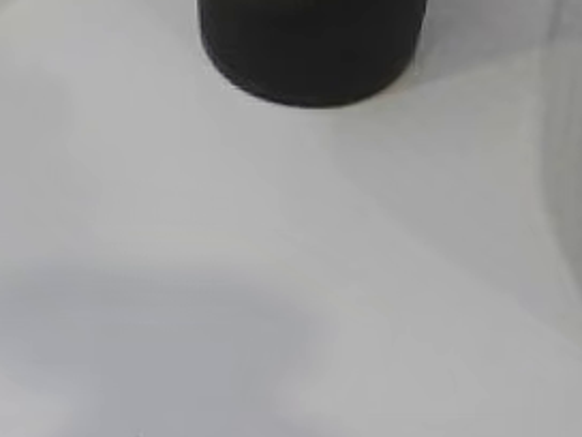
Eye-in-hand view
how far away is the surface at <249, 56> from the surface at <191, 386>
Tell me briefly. I'd say 11.5 centimeters.
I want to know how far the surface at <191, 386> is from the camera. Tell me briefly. Roughly 30.2 centimeters.
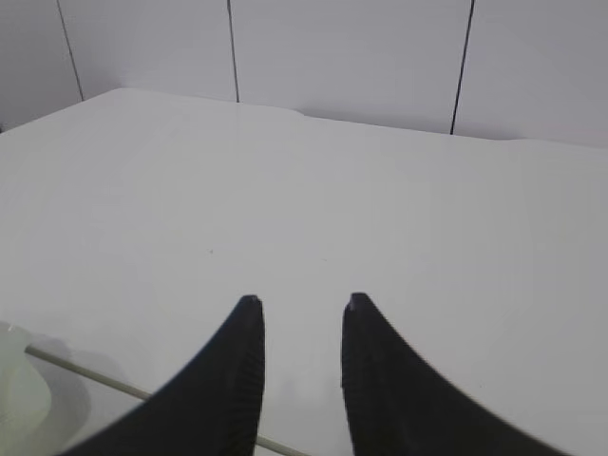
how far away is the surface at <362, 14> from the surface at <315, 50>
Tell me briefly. I'd say 10.0 centimeters.
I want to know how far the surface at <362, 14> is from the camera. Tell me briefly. Roughly 73.0 centimeters.
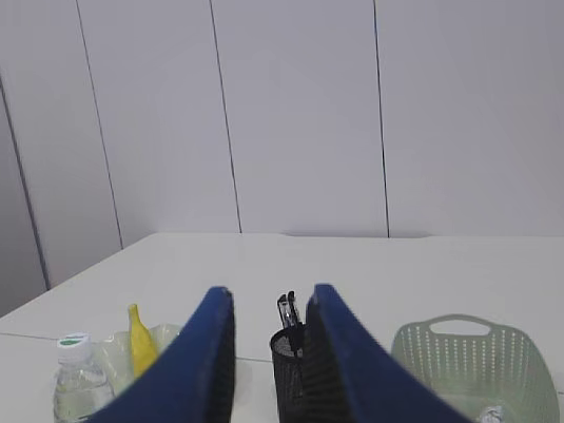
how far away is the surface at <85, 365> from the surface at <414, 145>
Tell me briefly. I'd say 90.7 centimeters.
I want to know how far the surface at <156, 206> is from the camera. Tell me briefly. Roughly 155.3 centimeters.
